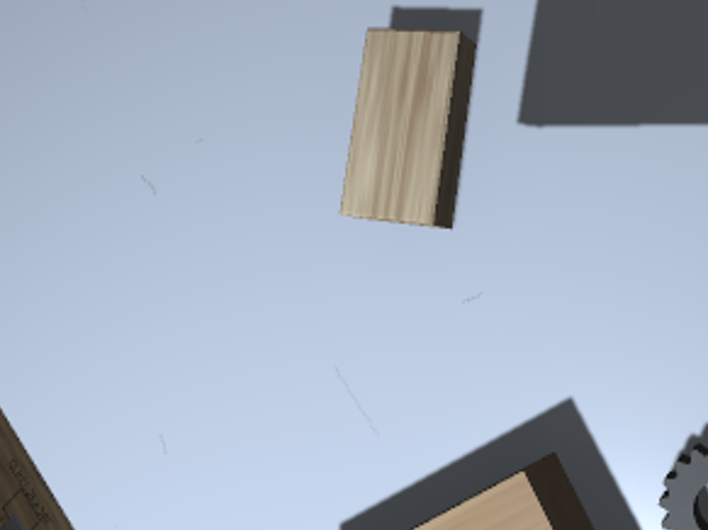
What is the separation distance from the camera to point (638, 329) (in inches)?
8.42

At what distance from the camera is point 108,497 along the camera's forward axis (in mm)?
285

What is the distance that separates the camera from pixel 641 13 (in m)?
0.216

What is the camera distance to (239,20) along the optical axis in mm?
273

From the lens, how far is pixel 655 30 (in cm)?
21.4

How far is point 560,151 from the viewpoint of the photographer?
0.737 ft

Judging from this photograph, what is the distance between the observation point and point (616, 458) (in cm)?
21.5
